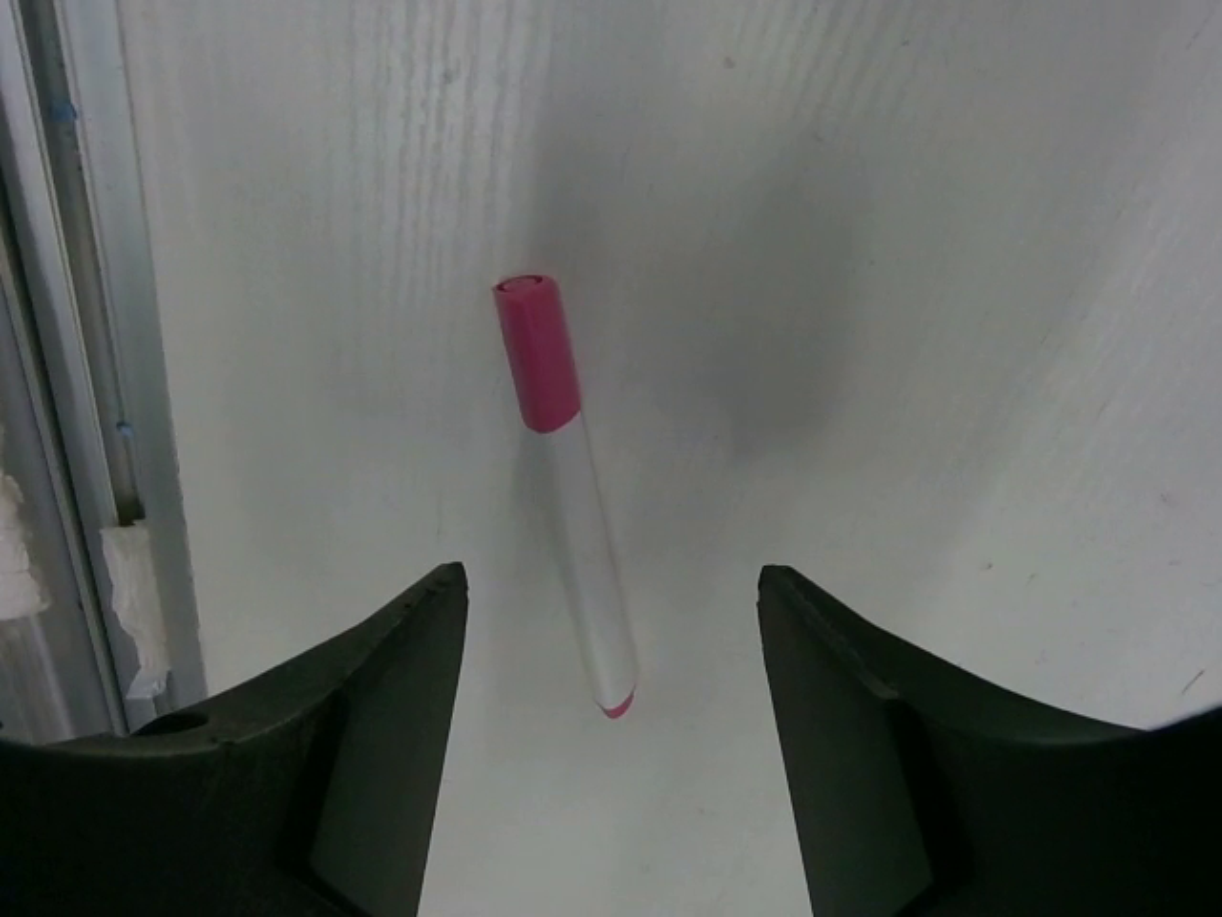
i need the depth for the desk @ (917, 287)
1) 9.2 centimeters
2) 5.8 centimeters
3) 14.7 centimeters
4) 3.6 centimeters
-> 3
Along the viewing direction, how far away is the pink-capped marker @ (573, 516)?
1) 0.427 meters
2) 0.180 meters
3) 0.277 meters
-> 2
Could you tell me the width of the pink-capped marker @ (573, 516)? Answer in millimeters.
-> 15 millimeters
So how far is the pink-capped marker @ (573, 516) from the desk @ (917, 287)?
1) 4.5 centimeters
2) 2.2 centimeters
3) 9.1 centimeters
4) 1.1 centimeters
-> 3
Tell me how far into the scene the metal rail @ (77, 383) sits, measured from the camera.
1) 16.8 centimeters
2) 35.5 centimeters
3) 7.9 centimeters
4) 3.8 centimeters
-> 1
